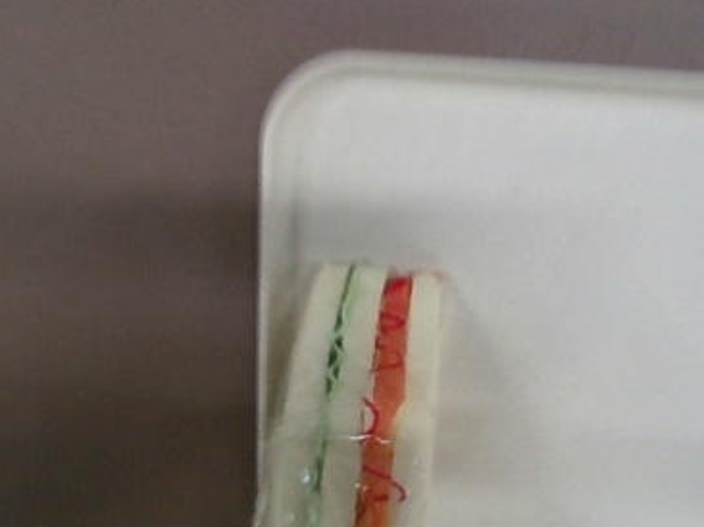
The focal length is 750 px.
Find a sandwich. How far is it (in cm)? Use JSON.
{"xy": [345, 493], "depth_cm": 22.7}
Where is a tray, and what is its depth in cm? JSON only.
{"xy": [703, 351], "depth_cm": 28.1}
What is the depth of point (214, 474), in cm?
32.3
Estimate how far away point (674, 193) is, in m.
0.27
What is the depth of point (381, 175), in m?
0.28
